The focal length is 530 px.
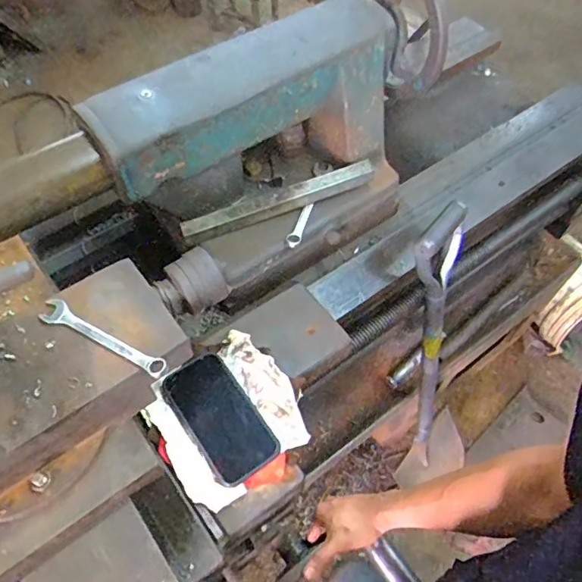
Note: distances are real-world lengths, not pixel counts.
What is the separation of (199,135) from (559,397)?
146.6cm

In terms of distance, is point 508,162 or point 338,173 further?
point 508,162

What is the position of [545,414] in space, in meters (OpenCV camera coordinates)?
(0.775, 0.378, 1.628)

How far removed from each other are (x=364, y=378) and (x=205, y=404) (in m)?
0.650

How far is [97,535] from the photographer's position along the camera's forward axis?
569 mm

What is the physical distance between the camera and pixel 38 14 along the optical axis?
2.423 metres

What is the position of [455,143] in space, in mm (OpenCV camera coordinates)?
(362, -325, 1178)

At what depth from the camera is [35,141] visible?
2073 mm

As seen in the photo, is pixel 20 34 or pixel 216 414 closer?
pixel 216 414

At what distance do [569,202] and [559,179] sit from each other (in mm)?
124

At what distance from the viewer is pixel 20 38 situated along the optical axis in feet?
7.443

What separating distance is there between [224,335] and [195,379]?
0.253 feet

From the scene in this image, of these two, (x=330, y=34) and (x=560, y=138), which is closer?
(x=330, y=34)

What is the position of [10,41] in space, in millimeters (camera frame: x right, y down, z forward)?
(-1177, -1049, 2243)

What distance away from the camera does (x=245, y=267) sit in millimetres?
755

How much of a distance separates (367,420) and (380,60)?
772mm

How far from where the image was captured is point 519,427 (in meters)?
1.616

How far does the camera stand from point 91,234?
0.859 metres

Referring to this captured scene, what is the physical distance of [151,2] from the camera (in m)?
2.474

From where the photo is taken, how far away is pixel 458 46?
119.6 centimetres

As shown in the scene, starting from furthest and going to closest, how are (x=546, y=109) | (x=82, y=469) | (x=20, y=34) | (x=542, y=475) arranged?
(x=20, y=34), (x=546, y=109), (x=82, y=469), (x=542, y=475)

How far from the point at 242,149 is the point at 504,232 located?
602 millimetres

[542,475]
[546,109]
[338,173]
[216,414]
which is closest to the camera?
[542,475]
